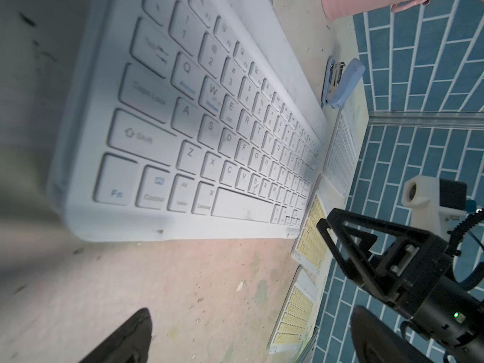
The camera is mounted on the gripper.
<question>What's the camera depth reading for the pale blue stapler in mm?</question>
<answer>275mm</answer>
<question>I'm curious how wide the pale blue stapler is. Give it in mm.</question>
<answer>43mm</answer>
